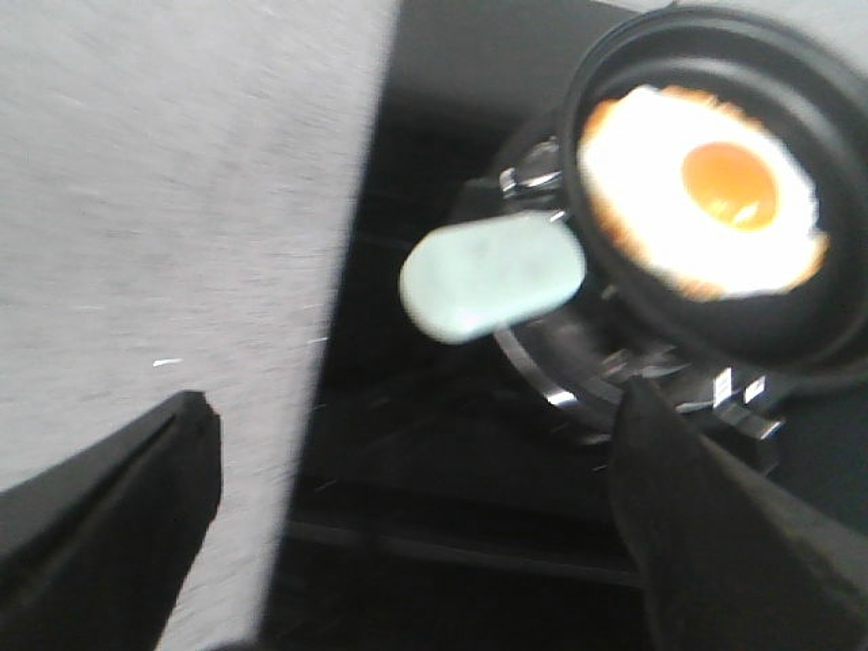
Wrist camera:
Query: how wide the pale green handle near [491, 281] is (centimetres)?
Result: 3.5 centimetres
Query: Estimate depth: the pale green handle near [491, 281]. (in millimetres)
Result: 192 millimetres
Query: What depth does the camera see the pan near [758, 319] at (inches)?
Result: 10.5 inches
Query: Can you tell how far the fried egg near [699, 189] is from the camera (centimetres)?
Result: 27.6 centimetres
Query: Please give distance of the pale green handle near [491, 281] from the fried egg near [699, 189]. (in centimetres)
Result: 13.1 centimetres
